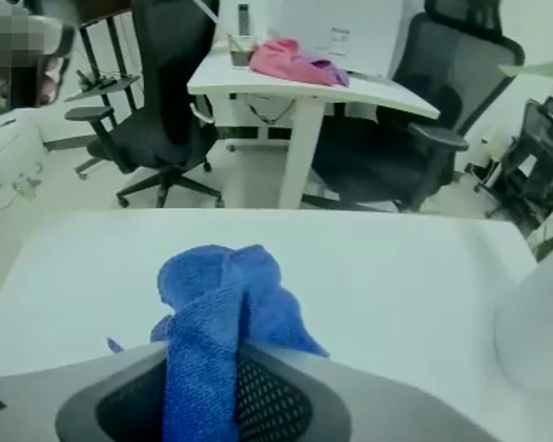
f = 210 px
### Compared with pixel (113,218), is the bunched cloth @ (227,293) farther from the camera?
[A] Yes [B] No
B

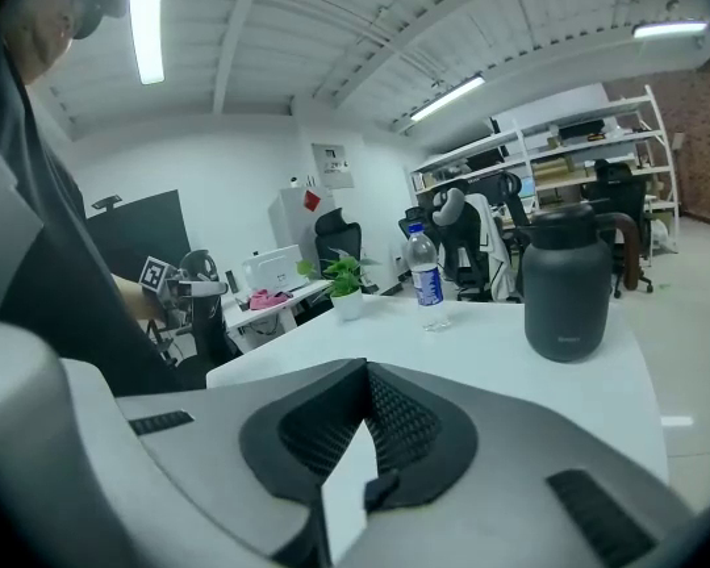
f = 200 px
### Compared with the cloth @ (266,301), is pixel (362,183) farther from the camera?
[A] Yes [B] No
A

